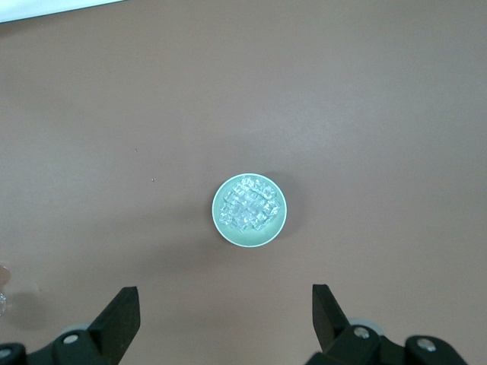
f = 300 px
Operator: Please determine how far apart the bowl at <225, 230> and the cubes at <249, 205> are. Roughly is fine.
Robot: About 6 cm
